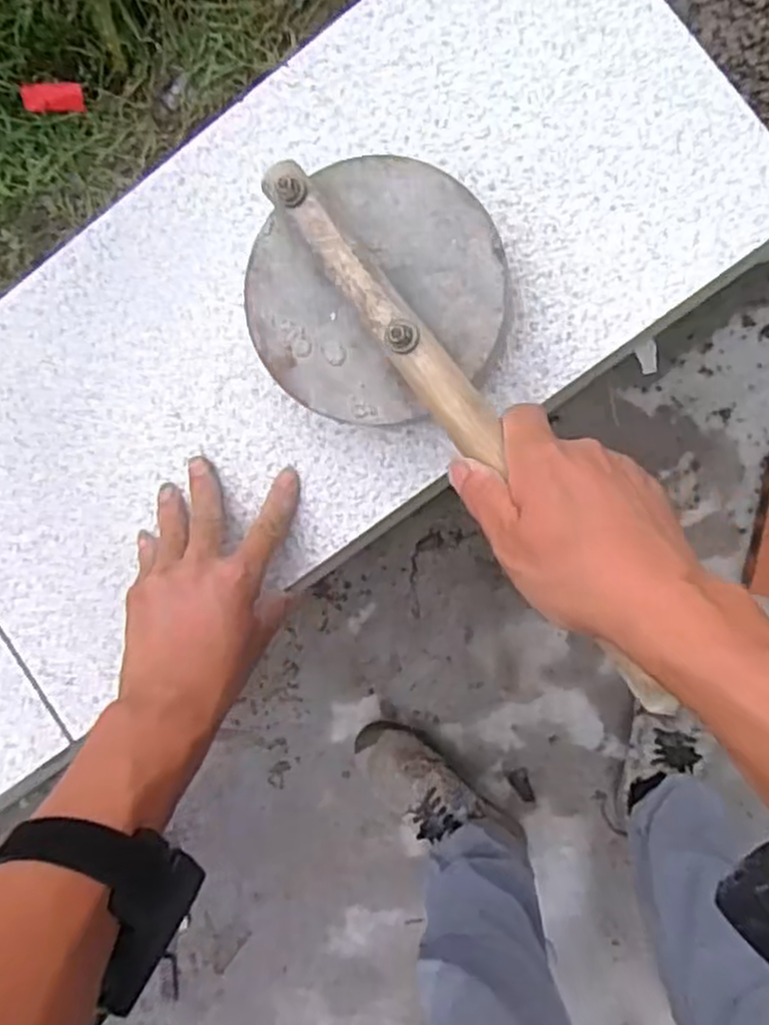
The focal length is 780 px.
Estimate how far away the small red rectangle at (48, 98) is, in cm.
134.8
